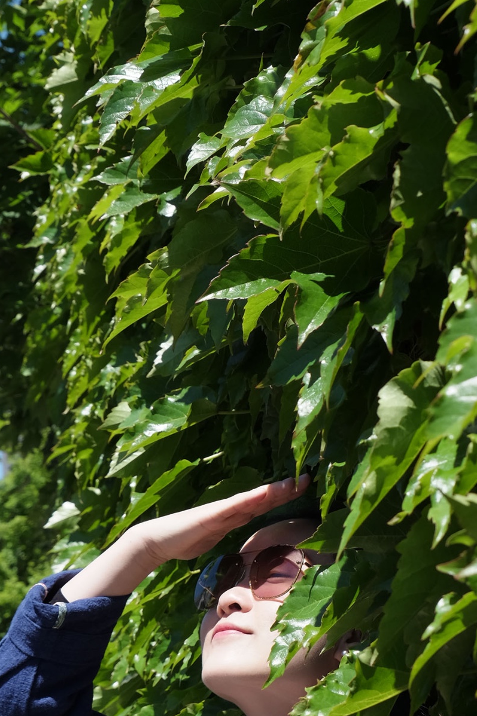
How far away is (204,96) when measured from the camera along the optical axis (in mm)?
1966

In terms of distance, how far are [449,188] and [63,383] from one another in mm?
3200

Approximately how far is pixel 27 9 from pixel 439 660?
587 centimetres

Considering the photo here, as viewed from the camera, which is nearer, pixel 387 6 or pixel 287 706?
pixel 387 6

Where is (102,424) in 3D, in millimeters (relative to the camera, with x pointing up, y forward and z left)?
(-149, 2463, 305)

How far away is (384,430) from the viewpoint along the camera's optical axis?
1.10 meters

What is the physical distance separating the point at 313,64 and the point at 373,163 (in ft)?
0.59

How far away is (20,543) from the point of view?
70.6 ft

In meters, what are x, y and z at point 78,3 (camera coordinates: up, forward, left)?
(0.99, 3.17, 0.45)

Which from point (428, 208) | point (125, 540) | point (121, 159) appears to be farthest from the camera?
point (121, 159)

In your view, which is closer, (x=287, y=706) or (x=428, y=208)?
(x=428, y=208)

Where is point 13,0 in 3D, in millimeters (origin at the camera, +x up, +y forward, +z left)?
(2129, 6789, 1344)

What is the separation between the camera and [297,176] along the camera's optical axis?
4.29 feet

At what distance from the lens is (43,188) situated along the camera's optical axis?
6.35 m

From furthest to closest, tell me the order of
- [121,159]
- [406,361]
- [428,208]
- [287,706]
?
[121,159] → [287,706] → [406,361] → [428,208]

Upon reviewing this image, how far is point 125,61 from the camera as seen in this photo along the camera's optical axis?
275cm

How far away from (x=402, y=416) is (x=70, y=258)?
2.58m

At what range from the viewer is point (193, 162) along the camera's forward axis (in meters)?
1.92

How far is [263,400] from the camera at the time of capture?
1.97 metres

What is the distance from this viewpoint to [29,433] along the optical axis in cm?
662

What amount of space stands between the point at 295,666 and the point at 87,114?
7.31 feet

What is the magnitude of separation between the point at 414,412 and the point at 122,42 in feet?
6.28

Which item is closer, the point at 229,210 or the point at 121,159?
the point at 229,210
